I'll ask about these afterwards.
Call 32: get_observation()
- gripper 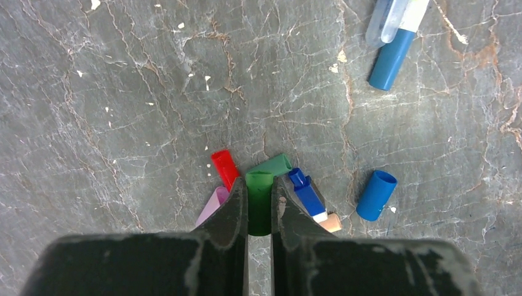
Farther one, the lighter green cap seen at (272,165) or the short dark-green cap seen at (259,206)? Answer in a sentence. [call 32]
Between the short dark-green cap seen at (259,206) and the lighter green cap seen at (272,165), the one that lies farther from the camera is the lighter green cap.
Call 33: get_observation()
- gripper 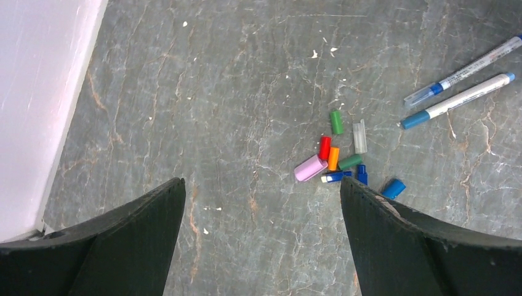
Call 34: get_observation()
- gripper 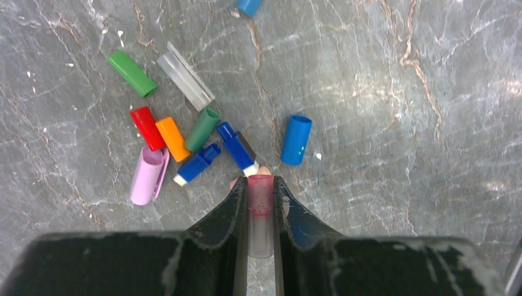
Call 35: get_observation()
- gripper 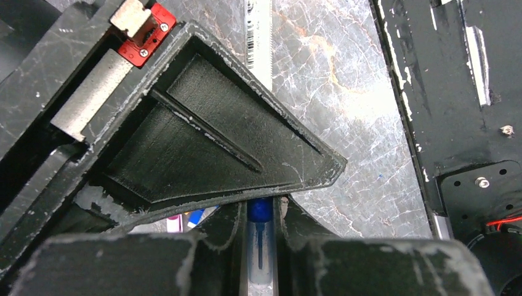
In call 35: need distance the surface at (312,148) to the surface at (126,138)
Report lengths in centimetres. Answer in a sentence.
The estimated distance from the surface at (126,138) to the surface at (312,148) is 7 cm.
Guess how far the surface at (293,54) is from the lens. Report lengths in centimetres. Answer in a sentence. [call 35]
In camera coordinates, the surface at (293,54) has a depth of 26 cm.
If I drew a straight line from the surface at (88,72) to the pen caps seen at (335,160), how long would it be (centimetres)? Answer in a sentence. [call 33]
The segment joining the surface at (88,72) and the pen caps seen at (335,160) has a length of 44 cm.
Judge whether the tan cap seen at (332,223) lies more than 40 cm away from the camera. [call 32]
no
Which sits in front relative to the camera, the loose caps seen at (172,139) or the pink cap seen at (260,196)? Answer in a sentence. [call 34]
From the camera's viewpoint, the closer of the loose caps seen at (172,139) and the pink cap seen at (260,196) is the pink cap.
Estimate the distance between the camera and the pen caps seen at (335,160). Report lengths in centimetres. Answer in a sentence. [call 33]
The range from the camera to the pen caps seen at (335,160) is 36 cm.
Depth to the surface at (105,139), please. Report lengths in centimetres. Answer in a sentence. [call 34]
In camera coordinates, the surface at (105,139) has a depth of 20 cm.
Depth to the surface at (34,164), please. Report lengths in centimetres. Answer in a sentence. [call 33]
The distance from the camera to the surface at (34,164) is 49 cm.
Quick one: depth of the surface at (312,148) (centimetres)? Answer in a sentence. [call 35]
The camera sees the surface at (312,148) at a depth of 11 cm.
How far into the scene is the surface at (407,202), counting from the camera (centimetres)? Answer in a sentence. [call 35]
From where the picture was taken, the surface at (407,202) is about 29 cm away.
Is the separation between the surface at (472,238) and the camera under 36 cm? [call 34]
yes
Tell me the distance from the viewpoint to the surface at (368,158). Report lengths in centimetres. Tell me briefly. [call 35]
The camera depth at the surface at (368,158) is 28 cm.
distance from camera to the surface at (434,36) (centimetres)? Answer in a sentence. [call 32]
The distance between the lens and the surface at (434,36) is 14 cm.
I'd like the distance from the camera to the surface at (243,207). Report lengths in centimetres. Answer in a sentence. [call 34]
The surface at (243,207) appears at a camera distance of 10 cm.
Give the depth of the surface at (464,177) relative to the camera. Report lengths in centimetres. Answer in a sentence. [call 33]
The image puts the surface at (464,177) at a depth of 32 cm.
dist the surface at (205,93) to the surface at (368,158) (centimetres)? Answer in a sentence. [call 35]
The surface at (205,93) and the surface at (368,158) are 23 cm apart.
